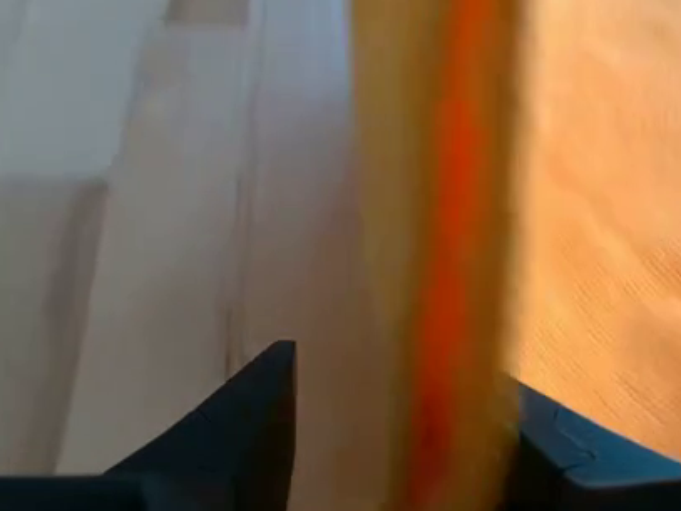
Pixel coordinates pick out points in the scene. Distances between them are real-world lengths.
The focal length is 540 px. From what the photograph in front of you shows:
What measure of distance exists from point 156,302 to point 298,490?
0.066 m

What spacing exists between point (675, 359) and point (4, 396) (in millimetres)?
187

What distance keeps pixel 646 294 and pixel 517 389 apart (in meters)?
0.110

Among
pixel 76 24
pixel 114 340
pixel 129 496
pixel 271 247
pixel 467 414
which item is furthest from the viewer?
pixel 76 24

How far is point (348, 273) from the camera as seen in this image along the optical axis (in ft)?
0.546

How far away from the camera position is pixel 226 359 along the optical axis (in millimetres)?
149

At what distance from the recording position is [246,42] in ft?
0.684

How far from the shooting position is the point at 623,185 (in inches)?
7.36

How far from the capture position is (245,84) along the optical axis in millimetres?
198

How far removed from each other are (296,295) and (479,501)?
0.091m

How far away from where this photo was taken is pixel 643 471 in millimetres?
60

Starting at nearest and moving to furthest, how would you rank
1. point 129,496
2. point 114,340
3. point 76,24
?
point 129,496, point 114,340, point 76,24

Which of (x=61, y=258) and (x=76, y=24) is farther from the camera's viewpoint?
(x=76, y=24)

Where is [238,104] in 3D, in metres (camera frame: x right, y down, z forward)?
(-0.037, -0.054, 0.193)

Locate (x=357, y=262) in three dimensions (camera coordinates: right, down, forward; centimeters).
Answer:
(0.5, 0.2, 16.9)

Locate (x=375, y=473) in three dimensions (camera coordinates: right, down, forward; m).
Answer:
(0.009, 0.057, 0.140)

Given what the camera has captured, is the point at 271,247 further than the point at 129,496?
Yes

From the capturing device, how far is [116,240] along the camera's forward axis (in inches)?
6.38

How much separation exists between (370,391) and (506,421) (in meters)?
0.080

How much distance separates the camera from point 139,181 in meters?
0.173

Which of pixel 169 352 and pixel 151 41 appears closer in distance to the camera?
pixel 169 352

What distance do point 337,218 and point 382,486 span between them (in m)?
0.081

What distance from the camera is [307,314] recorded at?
159 millimetres
